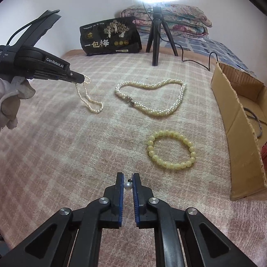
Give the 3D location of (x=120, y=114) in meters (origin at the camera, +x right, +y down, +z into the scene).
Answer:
(-0.021, -0.030, 0.200)

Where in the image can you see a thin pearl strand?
(89, 98)

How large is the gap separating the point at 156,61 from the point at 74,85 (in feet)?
0.78

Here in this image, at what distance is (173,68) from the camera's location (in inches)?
11.69

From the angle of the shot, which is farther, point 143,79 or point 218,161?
point 143,79

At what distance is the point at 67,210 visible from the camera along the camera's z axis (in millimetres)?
60

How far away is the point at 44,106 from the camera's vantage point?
0.25m

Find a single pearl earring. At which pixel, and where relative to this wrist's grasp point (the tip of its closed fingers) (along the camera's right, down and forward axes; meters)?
[127,186], offset (0.001, 0.008, -0.006)

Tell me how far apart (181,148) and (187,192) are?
5.7cm

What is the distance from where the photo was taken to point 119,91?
23.5cm

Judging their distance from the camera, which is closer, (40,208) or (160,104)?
(40,208)

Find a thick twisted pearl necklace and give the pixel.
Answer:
[151,98]

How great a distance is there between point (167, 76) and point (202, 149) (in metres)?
0.19

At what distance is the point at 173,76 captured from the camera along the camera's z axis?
0.884ft

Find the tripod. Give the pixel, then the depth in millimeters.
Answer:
(156,41), 291 millimeters

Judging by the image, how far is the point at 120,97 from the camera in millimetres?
228

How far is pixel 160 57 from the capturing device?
35.5 cm

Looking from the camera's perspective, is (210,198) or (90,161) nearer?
(210,198)

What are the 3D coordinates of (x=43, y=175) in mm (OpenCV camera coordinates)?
(-133, 61, 146)

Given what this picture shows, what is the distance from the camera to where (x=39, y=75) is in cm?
12.3

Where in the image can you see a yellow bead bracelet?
(172, 152)

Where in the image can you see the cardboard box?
[237,127]

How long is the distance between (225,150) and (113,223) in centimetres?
17.3
